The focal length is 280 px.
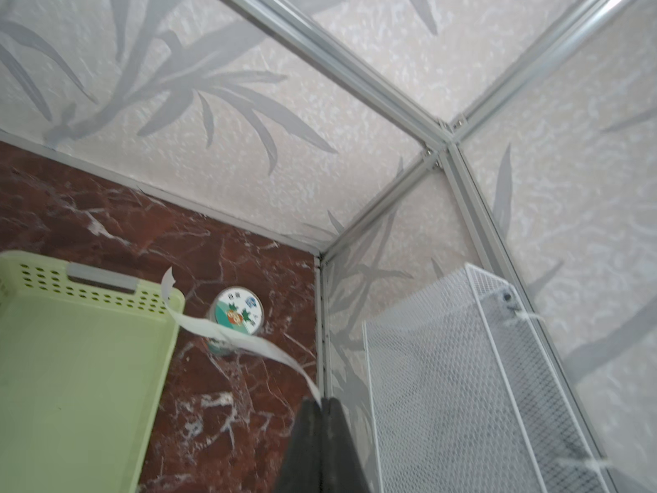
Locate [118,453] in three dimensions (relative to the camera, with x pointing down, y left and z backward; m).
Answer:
(0.247, 0.270, -0.346)

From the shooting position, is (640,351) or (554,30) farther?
(554,30)

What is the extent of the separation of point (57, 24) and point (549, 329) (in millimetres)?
728

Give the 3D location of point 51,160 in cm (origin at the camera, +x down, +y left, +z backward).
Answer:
(-14.1, 48.4, -47.1)

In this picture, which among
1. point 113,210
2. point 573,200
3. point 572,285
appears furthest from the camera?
point 113,210

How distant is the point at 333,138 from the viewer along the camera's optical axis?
0.528 m

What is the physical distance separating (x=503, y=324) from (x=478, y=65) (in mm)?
365

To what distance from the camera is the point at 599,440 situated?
0.899 ft

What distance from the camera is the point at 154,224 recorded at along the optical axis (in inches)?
20.59

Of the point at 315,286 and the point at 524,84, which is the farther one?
the point at 315,286

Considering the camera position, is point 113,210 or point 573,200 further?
point 113,210

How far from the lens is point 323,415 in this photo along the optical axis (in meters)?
0.082

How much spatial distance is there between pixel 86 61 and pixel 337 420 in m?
0.575

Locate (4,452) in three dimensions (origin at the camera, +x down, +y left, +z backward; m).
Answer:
(0.213, 0.361, -0.295)

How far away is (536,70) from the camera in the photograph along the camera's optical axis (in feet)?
1.391

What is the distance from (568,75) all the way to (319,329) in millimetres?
584

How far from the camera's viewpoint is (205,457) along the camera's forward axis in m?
0.398

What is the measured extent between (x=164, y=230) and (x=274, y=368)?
1.060 ft

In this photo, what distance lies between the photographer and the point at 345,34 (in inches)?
15.89

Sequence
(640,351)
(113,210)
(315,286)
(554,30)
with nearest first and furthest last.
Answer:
1. (640,351)
2. (554,30)
3. (113,210)
4. (315,286)

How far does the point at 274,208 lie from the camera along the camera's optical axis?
0.654m

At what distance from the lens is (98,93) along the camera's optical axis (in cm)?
43.8
